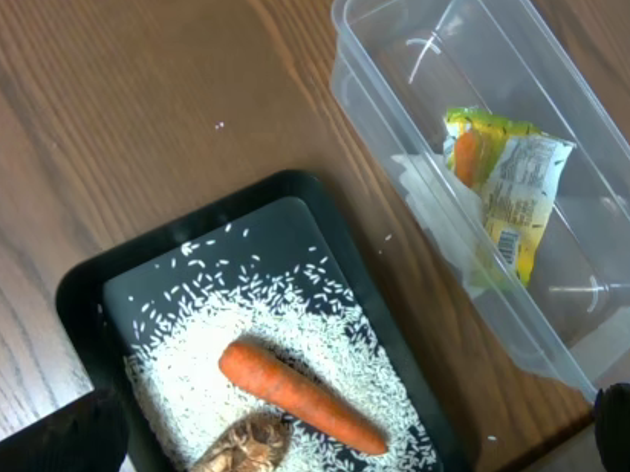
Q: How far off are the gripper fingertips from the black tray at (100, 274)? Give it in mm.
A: roughly 297 millimetres
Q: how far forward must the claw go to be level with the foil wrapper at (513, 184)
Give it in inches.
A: Roughly 11.6 inches ahead of the tips.
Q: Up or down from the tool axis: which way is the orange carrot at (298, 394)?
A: Move the gripper down.
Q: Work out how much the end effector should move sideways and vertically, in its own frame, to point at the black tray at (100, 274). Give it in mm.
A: The alignment correction needed for the black tray at (100, 274) in gripper coordinates is 177 millimetres to the left and 97 millimetres down.
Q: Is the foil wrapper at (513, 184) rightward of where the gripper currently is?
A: Yes
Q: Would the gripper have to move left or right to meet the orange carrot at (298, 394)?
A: That's left.
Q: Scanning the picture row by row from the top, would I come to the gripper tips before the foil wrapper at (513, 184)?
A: No.
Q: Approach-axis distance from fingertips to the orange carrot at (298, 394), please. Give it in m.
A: Approximately 0.186 metres.
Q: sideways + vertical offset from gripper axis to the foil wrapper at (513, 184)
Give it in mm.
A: Go 117 millimetres to the right and 61 millimetres down.
